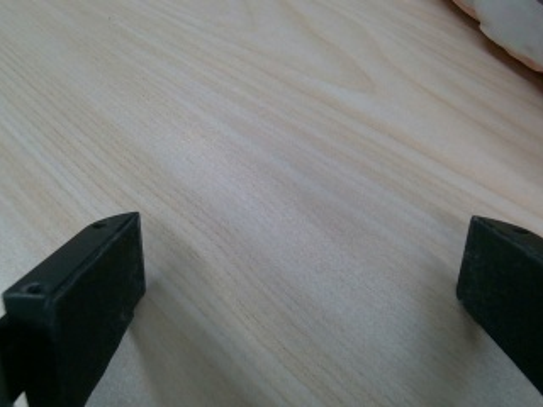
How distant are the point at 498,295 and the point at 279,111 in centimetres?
8.8

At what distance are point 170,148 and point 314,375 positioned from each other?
0.082 m

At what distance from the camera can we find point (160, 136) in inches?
4.92

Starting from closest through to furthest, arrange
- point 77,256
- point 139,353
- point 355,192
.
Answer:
point 77,256
point 139,353
point 355,192

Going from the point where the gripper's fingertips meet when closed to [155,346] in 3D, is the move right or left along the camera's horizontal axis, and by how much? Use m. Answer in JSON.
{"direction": "left", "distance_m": 0.036}

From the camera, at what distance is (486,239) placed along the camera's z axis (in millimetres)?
78

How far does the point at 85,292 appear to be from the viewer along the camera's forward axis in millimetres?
62

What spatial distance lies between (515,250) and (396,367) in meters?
0.042

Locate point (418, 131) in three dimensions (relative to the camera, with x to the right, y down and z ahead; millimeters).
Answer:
(51, -25, 128)

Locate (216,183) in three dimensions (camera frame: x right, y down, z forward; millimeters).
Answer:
(-17, -6, 117)

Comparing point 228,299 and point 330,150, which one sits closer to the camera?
point 228,299

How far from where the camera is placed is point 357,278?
103mm

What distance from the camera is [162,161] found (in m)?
0.120

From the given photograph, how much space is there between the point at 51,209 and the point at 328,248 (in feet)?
0.278

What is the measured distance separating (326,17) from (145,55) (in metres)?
0.077

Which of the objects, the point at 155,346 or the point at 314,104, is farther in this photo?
the point at 314,104

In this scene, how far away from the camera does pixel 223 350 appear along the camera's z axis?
94mm

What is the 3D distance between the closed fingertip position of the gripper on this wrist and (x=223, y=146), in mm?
36

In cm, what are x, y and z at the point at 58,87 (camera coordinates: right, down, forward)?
(-7.9, -4.3, 13.5)

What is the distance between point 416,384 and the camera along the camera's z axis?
9.1cm

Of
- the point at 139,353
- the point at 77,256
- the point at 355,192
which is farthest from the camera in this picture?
the point at 355,192

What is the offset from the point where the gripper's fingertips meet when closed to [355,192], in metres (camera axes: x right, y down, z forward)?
(0.020, -0.010, 0.004)

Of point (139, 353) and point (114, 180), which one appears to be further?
point (114, 180)

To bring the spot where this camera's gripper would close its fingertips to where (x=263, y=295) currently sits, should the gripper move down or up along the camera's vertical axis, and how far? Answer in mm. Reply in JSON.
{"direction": "down", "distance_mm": 19}

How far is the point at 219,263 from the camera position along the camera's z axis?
0.105 metres

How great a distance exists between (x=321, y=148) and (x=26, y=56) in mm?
121

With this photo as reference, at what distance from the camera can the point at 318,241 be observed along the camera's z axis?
10.8 centimetres
